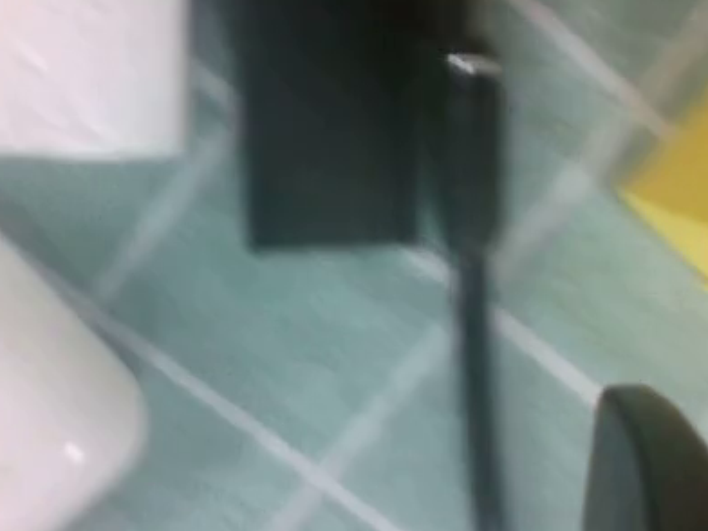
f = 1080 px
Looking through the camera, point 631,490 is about 10.0 cm away.
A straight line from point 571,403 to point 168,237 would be 8.7 cm long.
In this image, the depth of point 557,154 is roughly 21.7 cm.
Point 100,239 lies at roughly 20.4 cm from the camera.
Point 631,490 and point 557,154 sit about 12.5 cm from each other.
